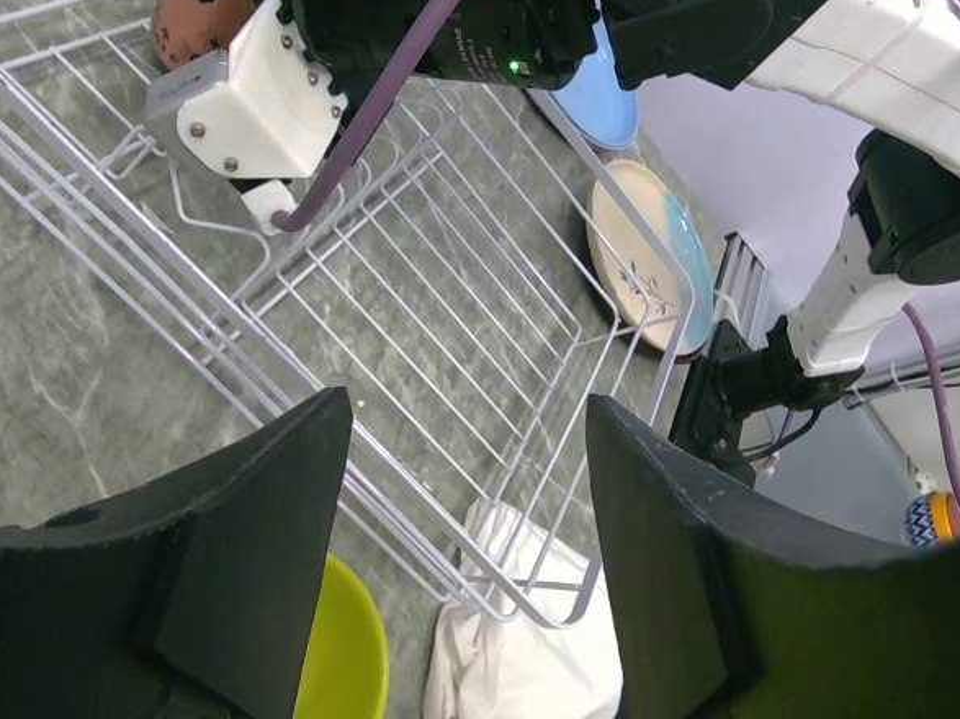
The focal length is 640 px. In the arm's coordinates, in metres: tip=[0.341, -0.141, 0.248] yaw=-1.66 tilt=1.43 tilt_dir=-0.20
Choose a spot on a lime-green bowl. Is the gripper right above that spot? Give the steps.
Lime-green bowl: pixel (342, 685)
Spot straight below the gripper: (184, 548)
Gap right in the image ~ 0.067 m
Gap up in the image ~ -0.058 m
Image right, in the arm's axes = (cos(yaw), sin(yaw)) = (cos(-1.66), sin(-1.66)) = (-0.089, -0.996)
Image up, in the arm's axes = (-sin(yaw), cos(yaw)) = (0.996, -0.089)
Move = gap right * image right + gap up * image up = 0.067 * (-0.089, -0.996) + (-0.058) * (0.996, -0.089) = (-0.064, -0.062) m
Target = tip + move = (0.341, -0.141) + (-0.064, -0.062) = (0.277, -0.203) m
Distance to move = sqrt((-0.064)**2 + (-0.062)**2) = 0.089 m
Lined up (within 0.02 m)? 0.089 >= 0.02, so no
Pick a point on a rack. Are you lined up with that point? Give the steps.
Rack: pixel (440, 294)
Spot straight below the gripper: (184, 548)
Gap right in the image ~ 0.140 m
Gap up in the image ~ 0.203 m
Image right, in the arm's axes = (cos(yaw), sin(yaw)) = (cos(-1.66), sin(-1.66)) = (-0.089, -0.996)
Image up, in the arm's axes = (-sin(yaw), cos(yaw)) = (0.996, -0.089)
Move = gap right * image right + gap up * image up = 0.140 * (-0.089, -0.996) + 0.203 * (0.996, -0.089) = (0.190, -0.158) m
Target = tip + move = (0.341, -0.141) + (0.190, -0.158) = (0.531, -0.299) m
Distance to move = sqrt(0.190**2 + (-0.158)**2) = 0.247 m
Lined up (within 0.02 m)? 0.247 >= 0.02, so no
